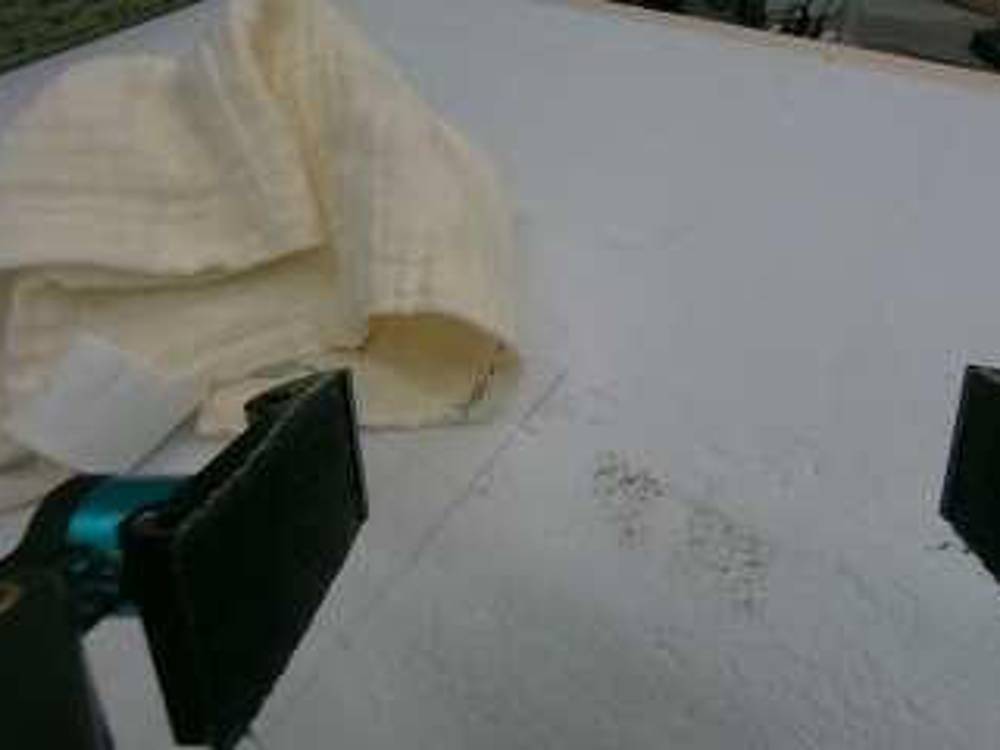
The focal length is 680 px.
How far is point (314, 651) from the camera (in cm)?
15.0
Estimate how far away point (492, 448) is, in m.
0.187
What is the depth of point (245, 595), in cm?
7.0
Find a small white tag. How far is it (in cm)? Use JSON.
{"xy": [98, 404], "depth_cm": 17.7}
